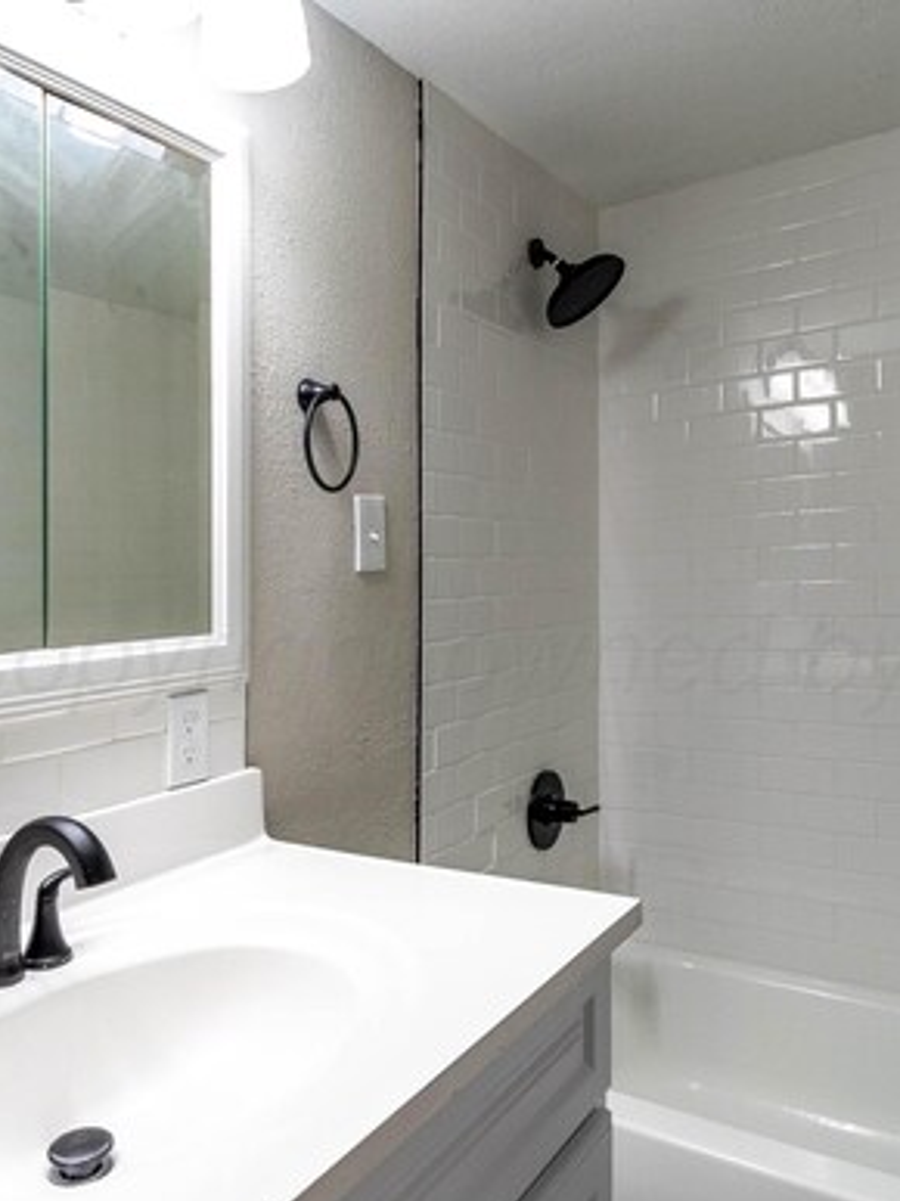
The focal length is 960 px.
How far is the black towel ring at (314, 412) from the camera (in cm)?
153.0
